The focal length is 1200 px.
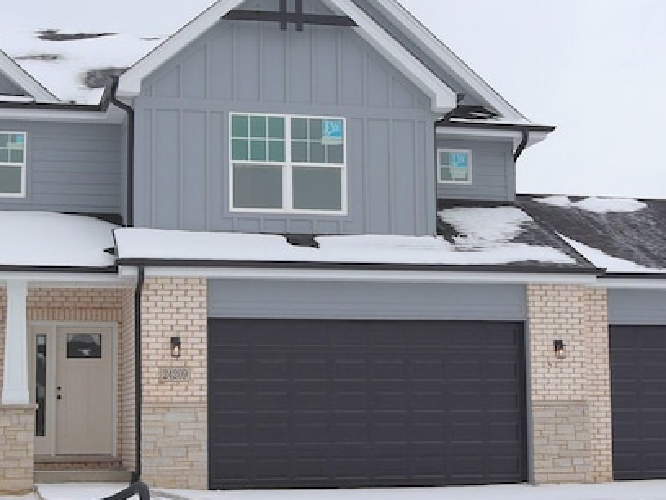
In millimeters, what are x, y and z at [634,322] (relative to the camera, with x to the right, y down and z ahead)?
(4617, 1114, 18487)

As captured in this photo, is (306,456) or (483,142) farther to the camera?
(483,142)

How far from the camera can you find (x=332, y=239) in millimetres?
17079

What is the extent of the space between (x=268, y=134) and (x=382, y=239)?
2.22 m

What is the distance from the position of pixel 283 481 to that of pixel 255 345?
73.8 inches

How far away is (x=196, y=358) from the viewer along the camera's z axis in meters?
15.9

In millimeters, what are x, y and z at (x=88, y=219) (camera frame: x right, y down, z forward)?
(-3672, -455, 18056)

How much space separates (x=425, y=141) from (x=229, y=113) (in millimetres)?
2927

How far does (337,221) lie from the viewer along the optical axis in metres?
17.4

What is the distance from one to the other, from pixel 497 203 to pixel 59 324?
7460 millimetres

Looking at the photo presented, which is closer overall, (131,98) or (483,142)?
(131,98)

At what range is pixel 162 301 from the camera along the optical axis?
1587cm

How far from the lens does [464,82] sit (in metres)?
20.0

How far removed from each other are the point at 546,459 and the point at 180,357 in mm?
5385

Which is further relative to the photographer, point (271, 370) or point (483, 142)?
point (483, 142)

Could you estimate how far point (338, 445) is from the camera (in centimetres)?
1654

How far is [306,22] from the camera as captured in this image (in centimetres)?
1722

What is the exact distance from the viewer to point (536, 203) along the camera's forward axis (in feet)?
70.9

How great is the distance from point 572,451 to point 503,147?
562 centimetres

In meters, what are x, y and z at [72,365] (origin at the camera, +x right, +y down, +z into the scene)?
(-3.96, 1.75, 18.25)

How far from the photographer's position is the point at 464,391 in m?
17.1
